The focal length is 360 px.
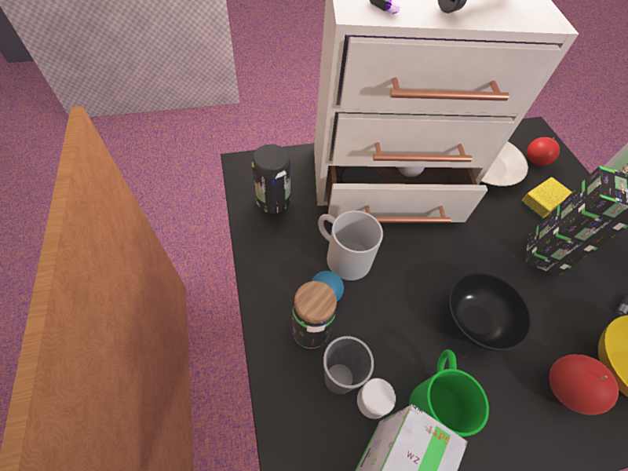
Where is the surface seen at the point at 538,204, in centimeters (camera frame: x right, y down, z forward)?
(46.0, -6.4, 73.4)

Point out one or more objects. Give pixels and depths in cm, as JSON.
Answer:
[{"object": "battery", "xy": [622, 307], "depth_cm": 63.1}, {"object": "cup", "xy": [347, 364], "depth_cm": 55.0}, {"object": "jar", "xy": [272, 177], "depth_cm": 62.4}]

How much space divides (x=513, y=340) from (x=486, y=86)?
1.275 feet

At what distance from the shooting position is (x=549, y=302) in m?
0.643

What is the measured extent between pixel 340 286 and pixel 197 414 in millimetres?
773

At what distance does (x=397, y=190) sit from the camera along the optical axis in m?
0.622

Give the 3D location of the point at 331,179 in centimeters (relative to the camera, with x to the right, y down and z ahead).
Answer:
(3.2, -10.2, 65.3)

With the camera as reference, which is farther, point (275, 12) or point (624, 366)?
point (275, 12)

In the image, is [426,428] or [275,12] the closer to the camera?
[426,428]

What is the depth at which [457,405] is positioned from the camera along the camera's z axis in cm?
53.6

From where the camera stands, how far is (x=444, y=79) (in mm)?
490

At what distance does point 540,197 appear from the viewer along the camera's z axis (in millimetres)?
736

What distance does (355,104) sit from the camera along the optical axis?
0.518 m

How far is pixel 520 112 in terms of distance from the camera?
0.541 metres

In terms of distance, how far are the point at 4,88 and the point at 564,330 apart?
2.520 m

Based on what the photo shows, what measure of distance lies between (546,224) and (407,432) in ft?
1.616

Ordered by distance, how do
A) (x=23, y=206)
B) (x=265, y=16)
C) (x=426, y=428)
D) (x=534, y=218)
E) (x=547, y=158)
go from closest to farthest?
(x=426, y=428) < (x=534, y=218) < (x=547, y=158) < (x=23, y=206) < (x=265, y=16)

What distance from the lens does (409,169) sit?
733mm
